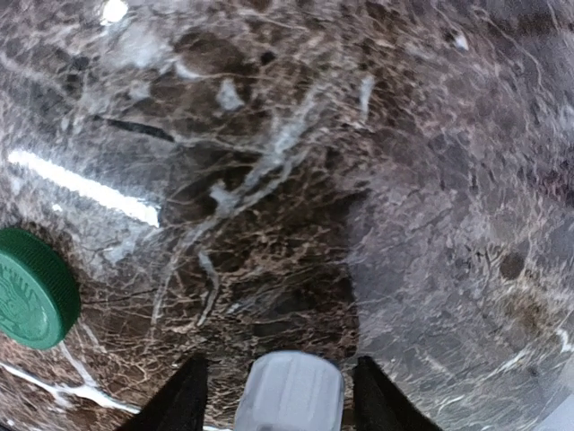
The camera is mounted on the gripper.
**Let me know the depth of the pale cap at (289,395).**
7.7 centimeters.

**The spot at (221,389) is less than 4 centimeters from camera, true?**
No.

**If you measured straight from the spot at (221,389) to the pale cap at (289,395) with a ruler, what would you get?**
3.6 centimeters.

